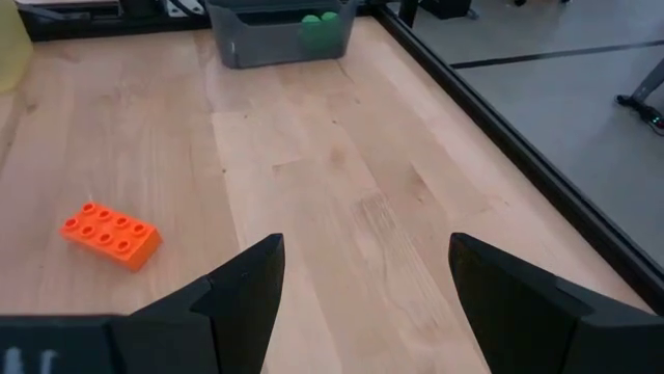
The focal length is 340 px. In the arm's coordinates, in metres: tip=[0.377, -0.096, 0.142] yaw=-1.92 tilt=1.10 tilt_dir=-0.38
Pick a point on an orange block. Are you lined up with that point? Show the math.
Orange block: pixel (122, 238)
Going straight down, the gripper lands at: (334, 370)
Offset right in the picture ≈ -0.157 m
Offset up in the picture ≈ 0.078 m
Picture right, in the arm's axes = (cos(yaw), sin(yaw)) = (cos(-1.92), sin(-1.92)) = (-0.342, -0.940)
Picture up, in the arm's axes = (-sin(yaw), cos(yaw)) = (0.940, -0.342)
Move = offset right × picture right + offset up × picture up = -0.157 × (-0.342, -0.940) + 0.078 × (0.940, -0.342) = (0.127, 0.121) m
Target = tip + move = (0.377, -0.096) + (0.127, 0.121) = (0.504, 0.025) m
Length of the move = √(0.127² + 0.121²) = 0.175 m
Lined up (within 0.02 m)? 0.175 ≥ 0.02, so no
